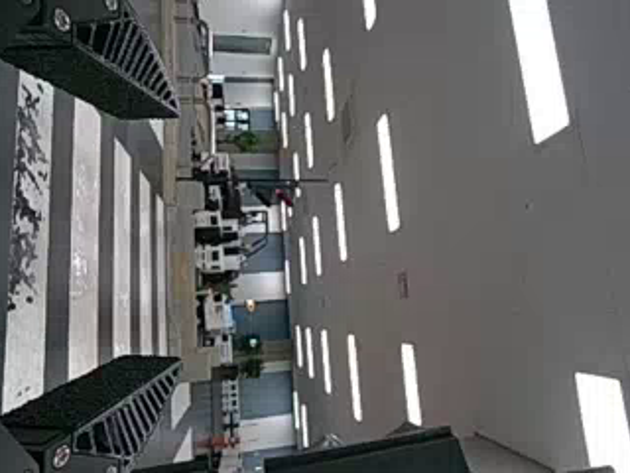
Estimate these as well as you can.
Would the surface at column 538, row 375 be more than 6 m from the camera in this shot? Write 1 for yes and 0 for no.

0

